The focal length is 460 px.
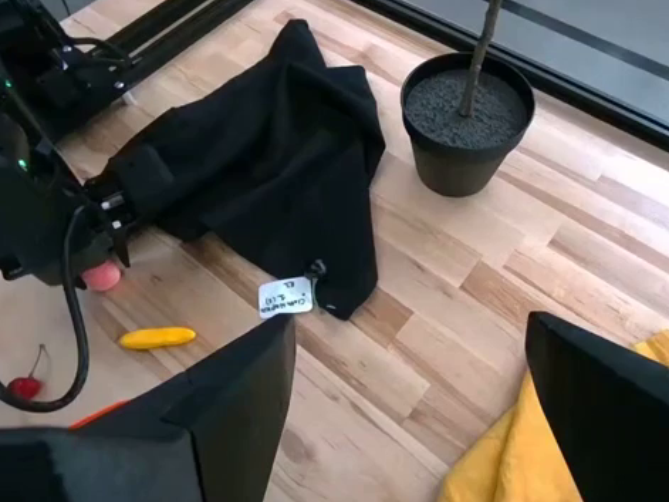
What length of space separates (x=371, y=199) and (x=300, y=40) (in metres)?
0.243

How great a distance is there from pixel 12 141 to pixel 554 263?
17.09 inches

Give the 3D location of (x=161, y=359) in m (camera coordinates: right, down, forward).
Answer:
(-0.154, 0.097, 0.425)

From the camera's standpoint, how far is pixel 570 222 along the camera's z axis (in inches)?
17.67

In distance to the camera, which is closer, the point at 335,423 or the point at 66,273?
the point at 66,273

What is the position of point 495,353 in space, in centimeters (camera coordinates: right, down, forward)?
(14.2, 9.0, 39.6)

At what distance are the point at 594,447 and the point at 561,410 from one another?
0.035ft

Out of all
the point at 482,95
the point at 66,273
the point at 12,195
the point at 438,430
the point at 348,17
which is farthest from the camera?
the point at 348,17

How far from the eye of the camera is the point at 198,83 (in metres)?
0.593

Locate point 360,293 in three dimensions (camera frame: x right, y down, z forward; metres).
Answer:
(0.025, 0.039, 0.426)

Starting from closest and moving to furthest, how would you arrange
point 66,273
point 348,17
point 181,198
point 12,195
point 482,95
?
point 12,195 → point 66,273 → point 482,95 → point 181,198 → point 348,17

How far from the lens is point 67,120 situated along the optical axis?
0.558m

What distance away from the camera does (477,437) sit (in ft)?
1.200

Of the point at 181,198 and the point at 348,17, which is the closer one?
the point at 181,198

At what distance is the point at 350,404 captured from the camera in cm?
38.9

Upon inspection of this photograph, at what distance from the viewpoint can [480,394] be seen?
381 mm

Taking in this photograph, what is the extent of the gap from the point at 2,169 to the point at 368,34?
474 millimetres

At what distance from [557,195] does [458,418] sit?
254 millimetres

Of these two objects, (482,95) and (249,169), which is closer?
(482,95)

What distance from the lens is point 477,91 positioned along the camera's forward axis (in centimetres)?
43.2

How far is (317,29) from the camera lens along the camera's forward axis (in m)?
0.622

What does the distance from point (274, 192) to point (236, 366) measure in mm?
392

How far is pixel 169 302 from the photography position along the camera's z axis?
0.452 meters
